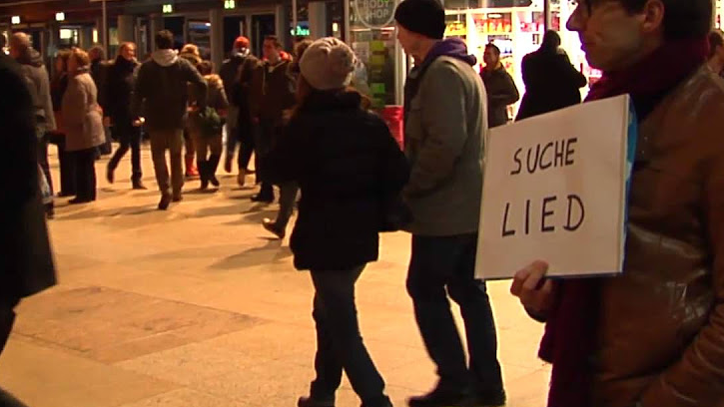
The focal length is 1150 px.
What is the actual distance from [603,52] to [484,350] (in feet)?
11.0

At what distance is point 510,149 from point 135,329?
16.6 ft

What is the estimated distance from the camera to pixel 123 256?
9527 mm

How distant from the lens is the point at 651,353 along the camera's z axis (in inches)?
82.4

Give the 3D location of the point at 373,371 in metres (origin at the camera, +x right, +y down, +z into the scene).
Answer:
(0.05, 0.70, 4.78)

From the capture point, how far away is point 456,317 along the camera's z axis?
721 centimetres

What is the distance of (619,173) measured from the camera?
6.59 ft

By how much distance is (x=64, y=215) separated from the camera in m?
11.9

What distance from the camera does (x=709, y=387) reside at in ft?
6.53

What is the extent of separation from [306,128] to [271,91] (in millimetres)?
7449

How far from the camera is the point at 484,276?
2.36 meters

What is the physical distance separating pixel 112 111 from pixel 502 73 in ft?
15.5

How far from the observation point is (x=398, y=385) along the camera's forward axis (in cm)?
574

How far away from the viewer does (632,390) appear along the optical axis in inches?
83.1

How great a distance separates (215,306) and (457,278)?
8.92ft

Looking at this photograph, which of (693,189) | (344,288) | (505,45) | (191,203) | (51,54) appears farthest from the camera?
(51,54)

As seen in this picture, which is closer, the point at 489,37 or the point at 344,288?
the point at 344,288

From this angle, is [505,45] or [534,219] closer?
[534,219]

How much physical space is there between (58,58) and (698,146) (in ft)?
40.3

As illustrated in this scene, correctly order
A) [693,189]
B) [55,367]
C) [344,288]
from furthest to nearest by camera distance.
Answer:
1. [55,367]
2. [344,288]
3. [693,189]

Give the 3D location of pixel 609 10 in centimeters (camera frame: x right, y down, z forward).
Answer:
(46, -36, 212)

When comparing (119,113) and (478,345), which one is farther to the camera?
(119,113)

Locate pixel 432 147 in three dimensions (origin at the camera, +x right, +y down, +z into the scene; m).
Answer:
(0.32, -0.25, 5.11)
